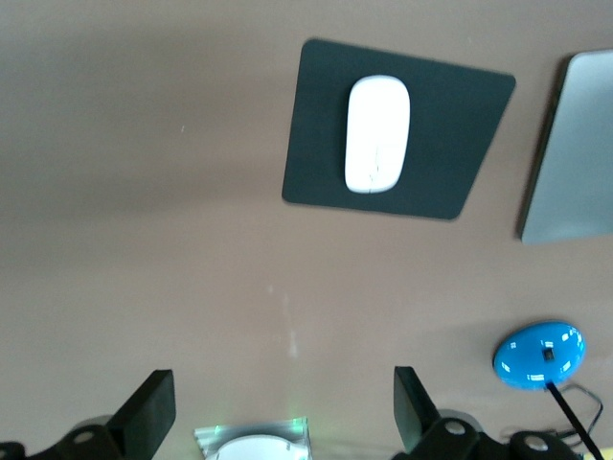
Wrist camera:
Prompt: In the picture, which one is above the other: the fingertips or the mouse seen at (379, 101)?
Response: The mouse seen at (379, 101)

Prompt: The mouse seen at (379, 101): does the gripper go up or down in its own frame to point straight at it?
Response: Up

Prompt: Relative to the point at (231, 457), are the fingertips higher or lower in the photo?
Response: Higher

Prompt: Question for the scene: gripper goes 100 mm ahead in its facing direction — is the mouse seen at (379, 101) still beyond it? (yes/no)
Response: Yes

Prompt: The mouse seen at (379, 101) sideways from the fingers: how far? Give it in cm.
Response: Right by 7.3 cm

